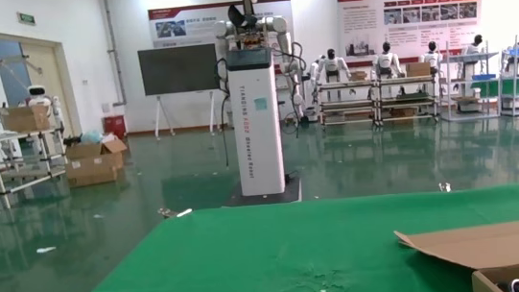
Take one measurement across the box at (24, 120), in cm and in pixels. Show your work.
Physical size ~ 28.5 cm
Opposite edges: (24, 106), (25, 131)
Size in pixels = sqrt((25 - 24)**2 + (131 - 106)**2) = 25 px
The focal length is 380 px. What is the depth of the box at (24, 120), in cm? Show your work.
Depth = focal length * physical size / size in pixels = 380 * 28.5 / 25 = 433.2 cm
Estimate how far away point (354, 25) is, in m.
6.46
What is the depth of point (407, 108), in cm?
590.8
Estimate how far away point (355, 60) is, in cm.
656.6
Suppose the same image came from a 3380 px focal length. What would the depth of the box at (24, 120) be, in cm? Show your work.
Depth = focal length * physical size / size in pixels = 3380 * 28.5 / 25 = 3853.2 cm
